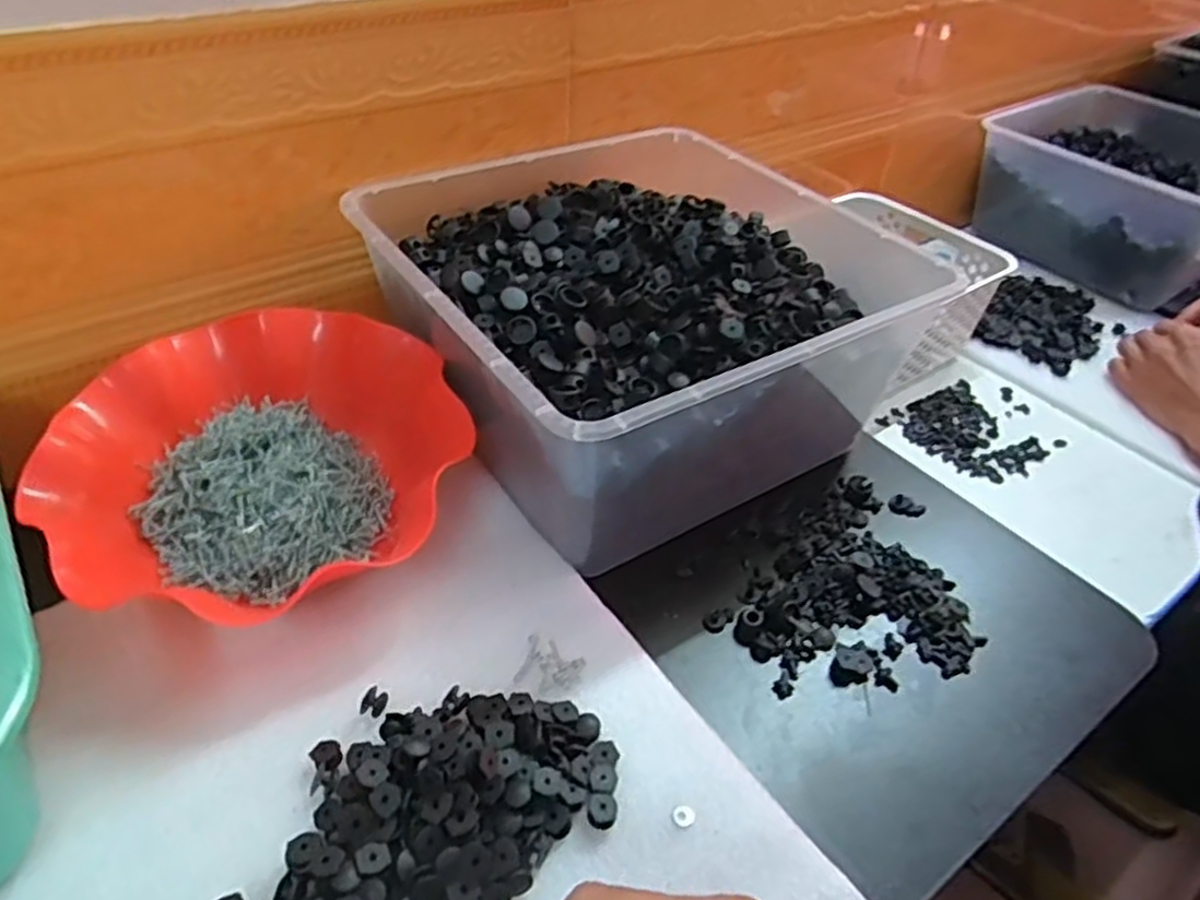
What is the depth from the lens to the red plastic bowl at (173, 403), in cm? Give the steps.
Edges: (56, 586), (465, 405)
Actual span across the line of sight: about 26.0 cm
Apparent span = sqrt((465 - 56)^2 + (586 - 405)^2) = 447 px
Focal length: about 790 px
Distance from the camera = focal length * actual span / apparent span = 790 * 26.0 / 447 = 46.0 cm
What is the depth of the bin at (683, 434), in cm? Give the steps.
Edges: (504, 490), (952, 268)
Actual span across the line of sight: about 34.6 cm
Apparent span = sqrt((952 - 504)^2 + (490 - 268)^2) = 500 px
Distance from the camera = focal length * actual span / apparent span = 790 * 34.6 / 500 = 54.7 cm
